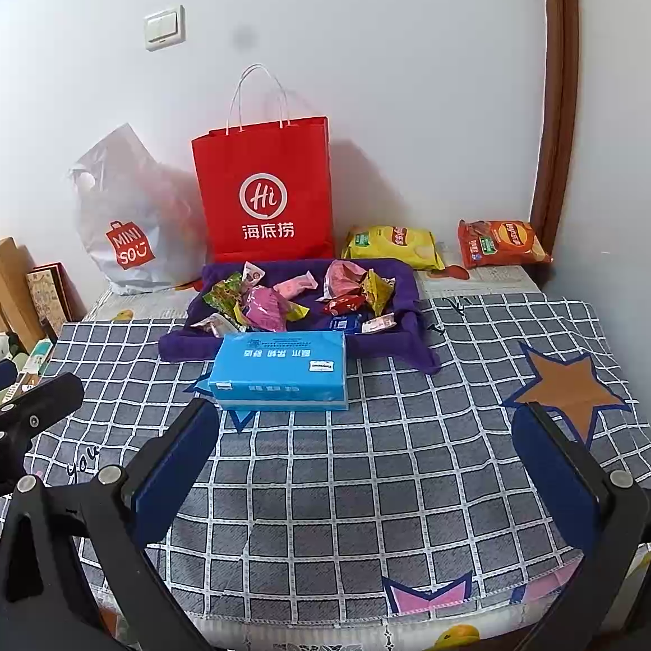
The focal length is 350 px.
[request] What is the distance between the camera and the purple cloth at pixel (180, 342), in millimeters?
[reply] Approximately 428 millimeters.
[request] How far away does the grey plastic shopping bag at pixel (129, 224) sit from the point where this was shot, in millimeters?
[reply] Approximately 495 millimeters.
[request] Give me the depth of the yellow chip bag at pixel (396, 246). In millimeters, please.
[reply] Approximately 640 millimeters.
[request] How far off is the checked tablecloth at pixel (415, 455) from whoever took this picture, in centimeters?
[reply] Approximately 33.8 centimeters.
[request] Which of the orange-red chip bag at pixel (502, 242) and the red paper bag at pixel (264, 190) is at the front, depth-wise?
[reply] The red paper bag.
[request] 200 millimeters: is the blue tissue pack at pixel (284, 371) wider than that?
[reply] Nope.
